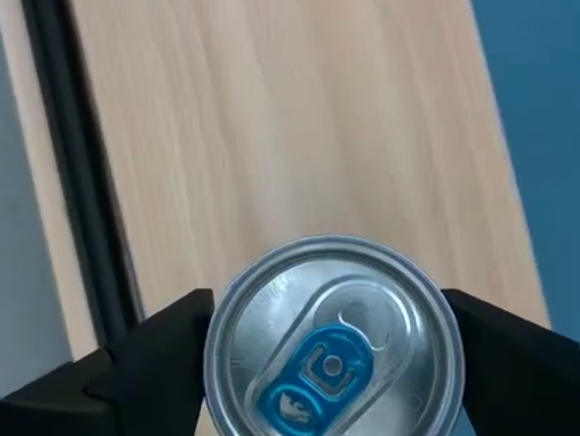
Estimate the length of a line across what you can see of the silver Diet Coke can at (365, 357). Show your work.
True size ≈ 5.1 cm
Edges: (205, 357), (462, 357)
Apparent size = 462 - 205 = 257 px
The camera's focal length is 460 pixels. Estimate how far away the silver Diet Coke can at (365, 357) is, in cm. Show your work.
Distance = focal length * true size / apparent size = 460 * 5.1 / 257 = 9.1 cm
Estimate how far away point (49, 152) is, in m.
0.258
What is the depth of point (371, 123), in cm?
21.6
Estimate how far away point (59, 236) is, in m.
0.255
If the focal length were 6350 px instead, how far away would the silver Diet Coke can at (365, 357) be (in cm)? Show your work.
Distance = focal length * true size / apparent size = 6350 * 5.1 / 257 = 126.0 cm
